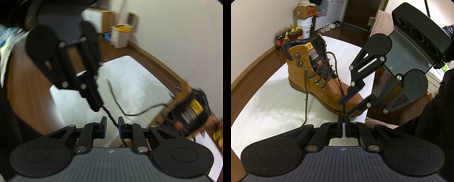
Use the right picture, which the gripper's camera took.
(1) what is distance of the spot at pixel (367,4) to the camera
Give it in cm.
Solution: 219.4
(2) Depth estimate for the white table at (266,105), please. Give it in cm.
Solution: 27.9
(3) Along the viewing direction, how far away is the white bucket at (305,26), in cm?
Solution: 168.3
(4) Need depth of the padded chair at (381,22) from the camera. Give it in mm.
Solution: 1408
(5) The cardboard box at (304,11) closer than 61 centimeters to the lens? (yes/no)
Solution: No.
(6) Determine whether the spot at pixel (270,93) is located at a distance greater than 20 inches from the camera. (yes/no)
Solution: No.
